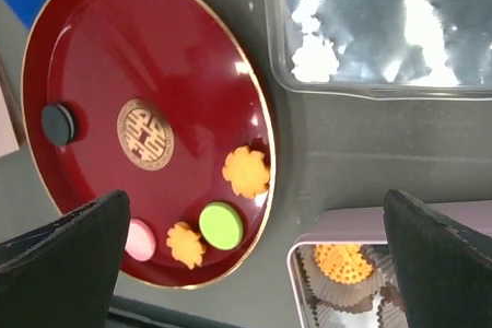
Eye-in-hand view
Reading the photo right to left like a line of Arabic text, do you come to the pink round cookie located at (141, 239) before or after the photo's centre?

after

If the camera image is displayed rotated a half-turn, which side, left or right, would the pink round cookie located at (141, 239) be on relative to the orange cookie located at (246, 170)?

right

